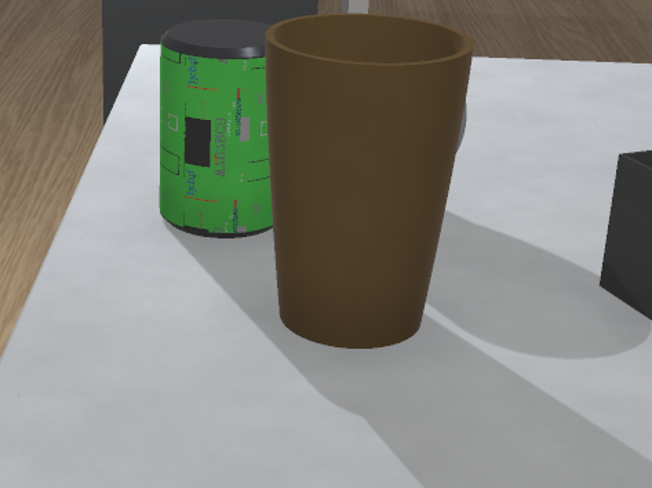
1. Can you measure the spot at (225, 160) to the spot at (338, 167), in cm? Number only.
15.0
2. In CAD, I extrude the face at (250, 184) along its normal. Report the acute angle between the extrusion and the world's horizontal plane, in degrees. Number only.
0
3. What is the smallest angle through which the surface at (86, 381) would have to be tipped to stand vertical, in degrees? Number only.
90
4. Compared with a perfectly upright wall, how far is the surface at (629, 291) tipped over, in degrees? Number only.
0
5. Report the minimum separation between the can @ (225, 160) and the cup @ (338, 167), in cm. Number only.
6.2
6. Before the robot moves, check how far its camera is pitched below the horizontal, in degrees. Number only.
23
